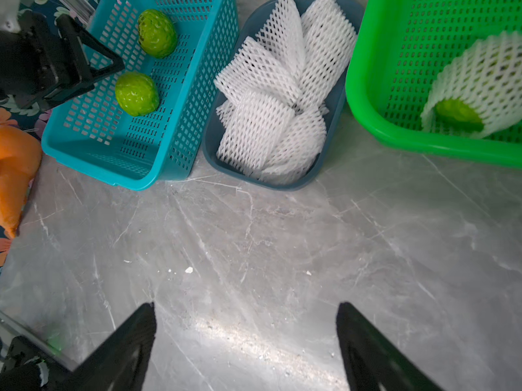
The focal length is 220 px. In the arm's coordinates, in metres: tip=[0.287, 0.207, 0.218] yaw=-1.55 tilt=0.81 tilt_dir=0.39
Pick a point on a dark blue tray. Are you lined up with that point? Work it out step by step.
Dark blue tray: at (263, 14)
Where the gripper would land if lowered straight down: (299, 278)
Error right in the picture: about -0.018 m
Error up in the picture: about 0.333 m
Picture right, in the arm's axes = (cos(yaw), sin(yaw)) = (cos(-1.55), sin(-1.55)) = (0.021, -1.000)
Picture up, in the arm's axes = (-sin(yaw), cos(yaw)) = (1.000, 0.021)
Move = error right * picture right + error up * picture up = -0.018 * (0.021, -1.000) + 0.333 * (1.000, 0.021) = (0.333, 0.025) m
Goal = tip + move = (0.287, 0.207) + (0.333, 0.025) = (0.620, 0.232) m
Distance to move = sqrt(0.333^2 + 0.025^2) = 0.334 m
Lined up (within 0.02 m)? 0.334 >= 0.02, so no
